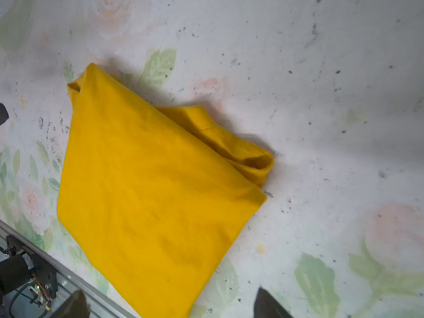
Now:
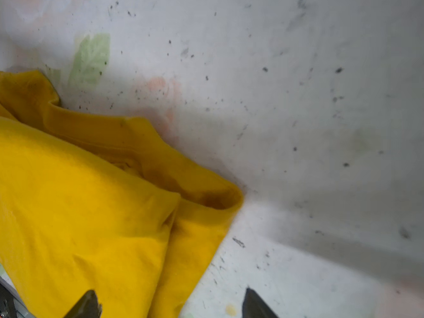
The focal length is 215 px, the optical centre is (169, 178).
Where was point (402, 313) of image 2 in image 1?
[383, 231]
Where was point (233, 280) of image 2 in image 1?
[263, 224]
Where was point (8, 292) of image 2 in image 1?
[52, 266]
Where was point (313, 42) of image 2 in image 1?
[322, 54]
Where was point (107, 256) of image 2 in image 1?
[171, 204]
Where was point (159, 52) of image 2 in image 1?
[214, 61]
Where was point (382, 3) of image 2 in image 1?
[362, 33]
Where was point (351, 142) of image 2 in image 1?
[346, 116]
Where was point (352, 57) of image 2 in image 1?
[346, 63]
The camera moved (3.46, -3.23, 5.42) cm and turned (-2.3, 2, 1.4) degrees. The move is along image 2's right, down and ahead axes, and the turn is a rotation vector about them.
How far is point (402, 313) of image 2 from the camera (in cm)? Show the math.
Match in image 1: (383, 231)
Lens distortion: small, but non-square pixels can throw off triangulation
Estimated depth ≈ 9.4 cm
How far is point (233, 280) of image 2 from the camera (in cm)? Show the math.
Match in image 1: (263, 224)
Lens distortion: small, but non-square pixels can throw off triangulation
Estimated depth ≈ 13.5 cm
